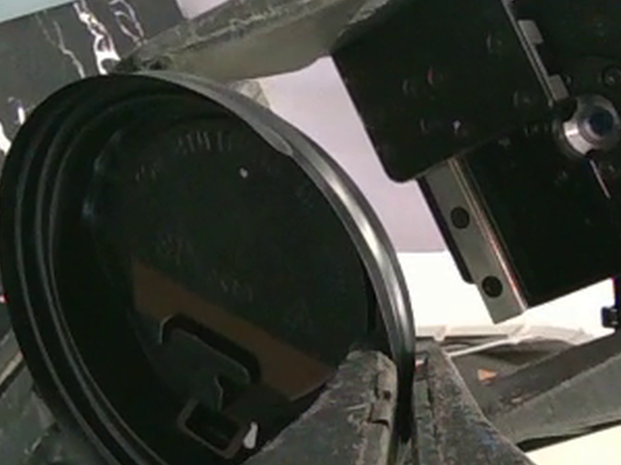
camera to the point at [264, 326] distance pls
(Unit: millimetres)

Approximately 167 millimetres.

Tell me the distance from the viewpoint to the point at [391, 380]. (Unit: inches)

4.6 inches, roughly.

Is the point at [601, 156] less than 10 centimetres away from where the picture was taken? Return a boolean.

False

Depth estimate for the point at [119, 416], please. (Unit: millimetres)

About 191 millimetres from the camera.

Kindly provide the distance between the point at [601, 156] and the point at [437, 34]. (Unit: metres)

It comes to 0.049 metres.

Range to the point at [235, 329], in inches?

Close to 6.8 inches.

